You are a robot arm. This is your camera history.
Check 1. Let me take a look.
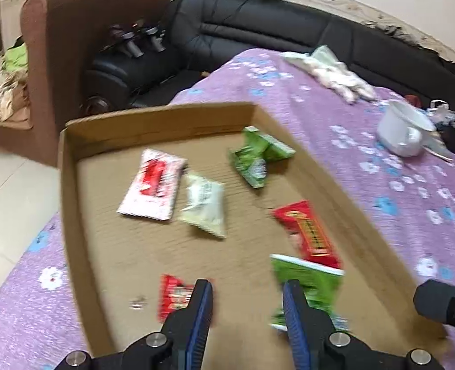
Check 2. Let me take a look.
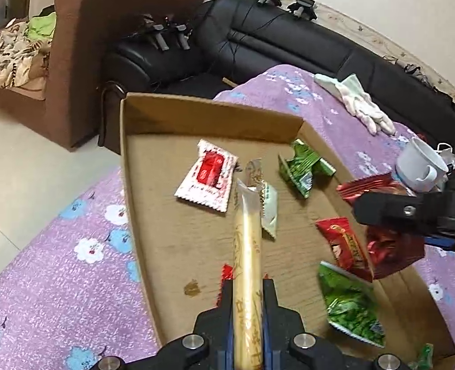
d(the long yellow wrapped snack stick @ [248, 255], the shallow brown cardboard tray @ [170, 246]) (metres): 0.09
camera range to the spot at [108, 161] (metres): 1.31
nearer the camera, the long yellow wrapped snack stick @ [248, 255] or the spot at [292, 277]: long yellow wrapped snack stick @ [248, 255]
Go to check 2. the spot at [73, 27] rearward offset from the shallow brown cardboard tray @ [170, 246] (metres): 0.66
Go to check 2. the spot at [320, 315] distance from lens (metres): 0.17
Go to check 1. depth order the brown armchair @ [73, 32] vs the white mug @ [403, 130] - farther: brown armchair
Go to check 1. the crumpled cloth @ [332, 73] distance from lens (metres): 0.49
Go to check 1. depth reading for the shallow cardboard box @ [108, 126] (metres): 0.23
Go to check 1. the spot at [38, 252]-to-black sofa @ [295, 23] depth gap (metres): 1.05
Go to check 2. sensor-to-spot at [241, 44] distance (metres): 1.37
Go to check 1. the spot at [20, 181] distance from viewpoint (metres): 1.21
